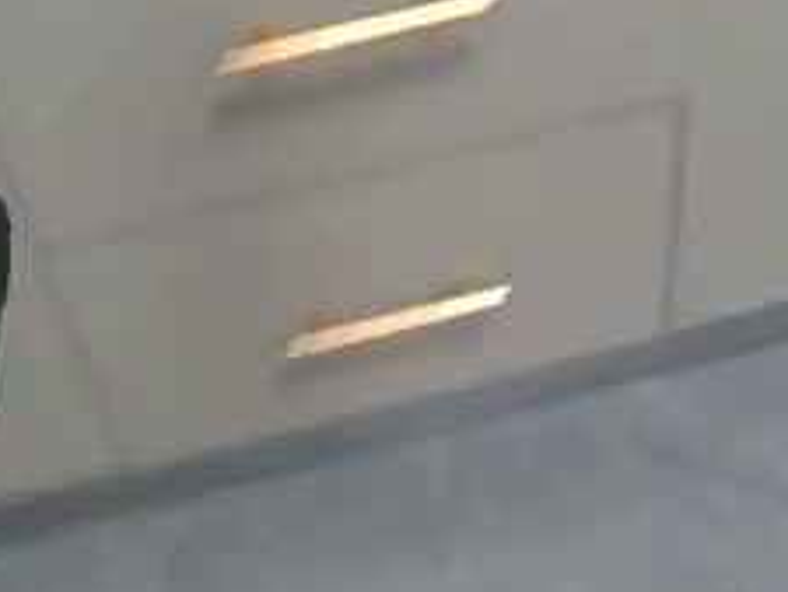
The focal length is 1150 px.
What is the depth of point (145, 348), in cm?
77.5
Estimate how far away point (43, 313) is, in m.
0.735
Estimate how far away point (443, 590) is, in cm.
81.0
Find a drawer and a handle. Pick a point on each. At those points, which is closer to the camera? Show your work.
Drawer: pixel (523, 225), depth ≈ 78.7 cm
Handle: pixel (446, 12), depth ≈ 64.9 cm
Comparison: 64.9 < 78.7
Closer: handle
